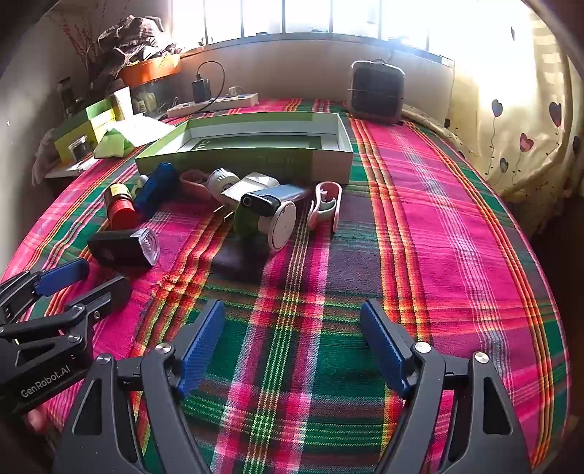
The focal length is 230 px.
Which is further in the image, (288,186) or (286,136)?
(286,136)

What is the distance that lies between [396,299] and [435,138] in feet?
1.430

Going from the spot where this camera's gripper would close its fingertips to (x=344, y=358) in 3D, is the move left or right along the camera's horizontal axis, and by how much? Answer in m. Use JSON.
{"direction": "right", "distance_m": 0.027}

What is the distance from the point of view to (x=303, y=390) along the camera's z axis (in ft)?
0.303

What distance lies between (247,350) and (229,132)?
32.0cm

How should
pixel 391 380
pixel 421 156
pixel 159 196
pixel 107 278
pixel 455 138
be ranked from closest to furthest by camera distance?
pixel 391 380
pixel 107 278
pixel 159 196
pixel 421 156
pixel 455 138

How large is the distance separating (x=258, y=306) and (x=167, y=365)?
69 millimetres

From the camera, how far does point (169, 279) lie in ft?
0.451

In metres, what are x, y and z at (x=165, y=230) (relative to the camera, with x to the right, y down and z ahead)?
(-0.107, -0.012, 0.172)

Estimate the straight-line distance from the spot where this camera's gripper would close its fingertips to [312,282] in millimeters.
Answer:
20

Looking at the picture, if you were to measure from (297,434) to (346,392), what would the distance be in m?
0.032

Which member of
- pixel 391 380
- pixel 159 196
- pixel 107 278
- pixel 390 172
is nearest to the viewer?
pixel 391 380

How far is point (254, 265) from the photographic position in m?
0.146

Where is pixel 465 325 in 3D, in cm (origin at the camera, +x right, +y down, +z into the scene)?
(11.5, 5.2, 10.7)

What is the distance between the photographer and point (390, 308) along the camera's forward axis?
12.2 centimetres

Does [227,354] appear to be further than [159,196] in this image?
No

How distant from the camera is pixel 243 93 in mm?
537

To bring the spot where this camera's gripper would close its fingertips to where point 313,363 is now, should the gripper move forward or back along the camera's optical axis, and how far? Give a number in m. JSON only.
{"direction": "back", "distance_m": 0.027}

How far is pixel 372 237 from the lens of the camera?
0.534ft

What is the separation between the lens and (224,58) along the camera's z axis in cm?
52.3

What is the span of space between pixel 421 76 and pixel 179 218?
2.275ft

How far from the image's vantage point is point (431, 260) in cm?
14.5

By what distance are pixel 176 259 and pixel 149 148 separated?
17.9 cm

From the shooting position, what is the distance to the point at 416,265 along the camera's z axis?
0.143m

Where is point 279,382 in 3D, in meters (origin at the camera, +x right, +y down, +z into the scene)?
(-0.005, 0.067, 0.096)

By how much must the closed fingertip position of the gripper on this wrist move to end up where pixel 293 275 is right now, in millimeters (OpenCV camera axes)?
(1, -17, 11)

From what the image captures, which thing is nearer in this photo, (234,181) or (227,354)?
(227,354)
